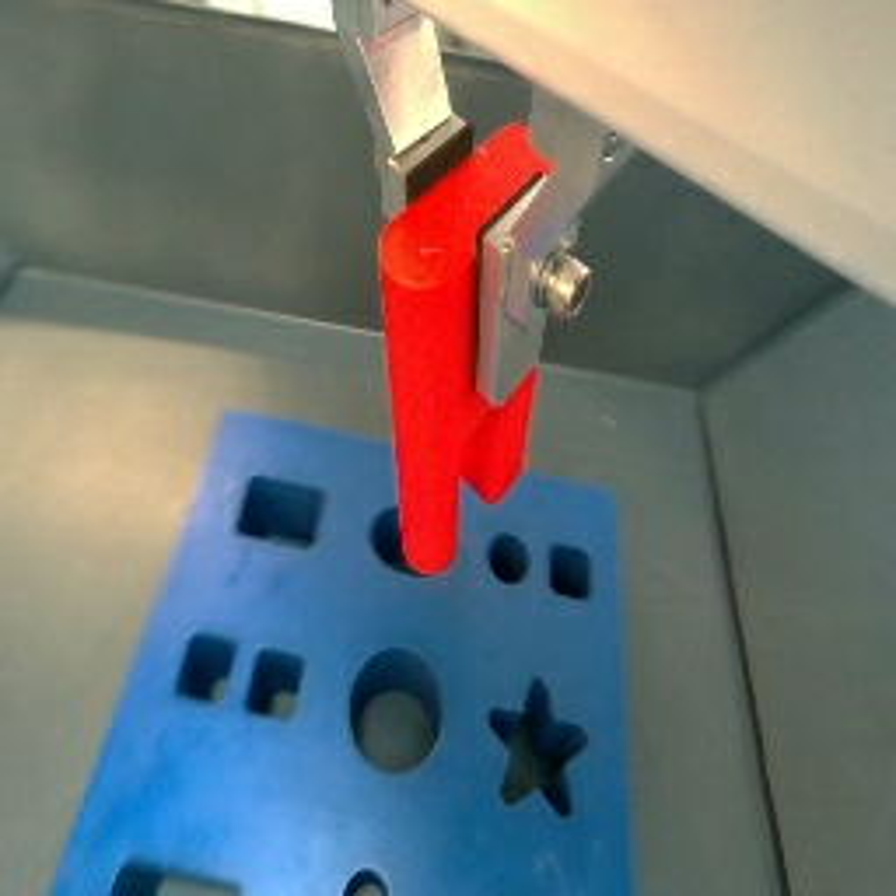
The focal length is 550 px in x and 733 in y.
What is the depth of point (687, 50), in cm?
6.3
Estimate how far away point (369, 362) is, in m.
0.407
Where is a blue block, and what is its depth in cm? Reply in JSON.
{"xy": [232, 761], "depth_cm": 23.3}
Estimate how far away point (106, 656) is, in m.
0.296
